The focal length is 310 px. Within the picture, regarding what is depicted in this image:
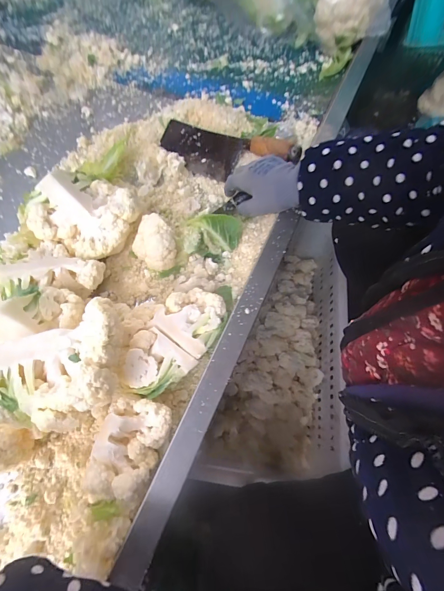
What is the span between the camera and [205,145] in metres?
0.550

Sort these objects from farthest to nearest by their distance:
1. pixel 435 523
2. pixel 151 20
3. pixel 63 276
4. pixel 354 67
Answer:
1. pixel 151 20
2. pixel 354 67
3. pixel 63 276
4. pixel 435 523

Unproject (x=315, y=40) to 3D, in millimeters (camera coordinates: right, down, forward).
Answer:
(197, -538, 648)

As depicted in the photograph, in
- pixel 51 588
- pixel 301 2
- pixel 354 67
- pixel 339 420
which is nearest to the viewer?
pixel 51 588

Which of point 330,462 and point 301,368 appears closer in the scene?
point 330,462

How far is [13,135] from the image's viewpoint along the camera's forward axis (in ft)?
1.951

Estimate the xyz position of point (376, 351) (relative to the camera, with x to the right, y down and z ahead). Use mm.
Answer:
(120, 44, 239)

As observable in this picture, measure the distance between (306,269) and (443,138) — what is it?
439 mm

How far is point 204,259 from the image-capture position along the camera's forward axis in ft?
1.503

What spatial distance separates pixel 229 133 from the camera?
55.8cm

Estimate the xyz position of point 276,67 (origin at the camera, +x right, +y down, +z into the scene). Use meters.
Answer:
(0.117, -0.493, 0.663)

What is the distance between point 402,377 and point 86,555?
1.041 ft

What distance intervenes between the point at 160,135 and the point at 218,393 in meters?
0.510

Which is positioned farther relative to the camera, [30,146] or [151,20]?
[151,20]

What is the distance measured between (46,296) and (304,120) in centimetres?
53.7

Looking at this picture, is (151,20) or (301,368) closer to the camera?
(301,368)

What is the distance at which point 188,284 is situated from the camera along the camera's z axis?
1.417 feet

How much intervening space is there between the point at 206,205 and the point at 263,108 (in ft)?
0.865

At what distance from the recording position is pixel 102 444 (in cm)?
29.9

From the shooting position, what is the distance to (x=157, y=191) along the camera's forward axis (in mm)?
536

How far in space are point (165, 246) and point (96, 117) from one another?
0.405 meters

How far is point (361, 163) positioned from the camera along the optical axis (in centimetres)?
35.9

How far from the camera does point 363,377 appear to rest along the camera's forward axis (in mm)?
258
